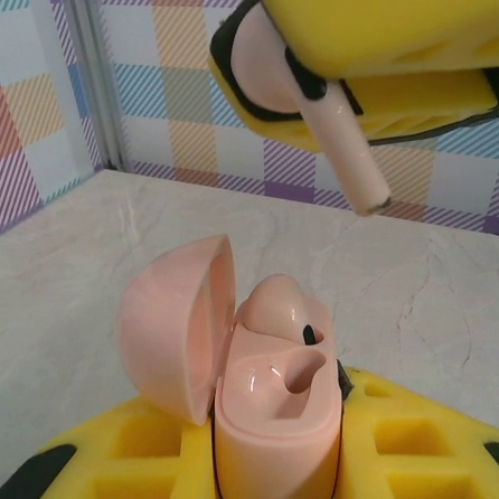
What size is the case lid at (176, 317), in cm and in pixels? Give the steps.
Physical size ≈ 2.8 cm
Endpoints: (159, 406), (191, 242)
Apparent size = sqrt((191 - 159)^2 + (406 - 242)^2) = 167 px
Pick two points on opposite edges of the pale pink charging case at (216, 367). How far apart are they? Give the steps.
Physical size ≈ 3.4 cm
Endpoints: (124, 367), (336, 367)
Apparent size = 336 - 124 = 212 px
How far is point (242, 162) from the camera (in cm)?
74.9
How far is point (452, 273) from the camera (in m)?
0.511
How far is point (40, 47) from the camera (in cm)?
64.4
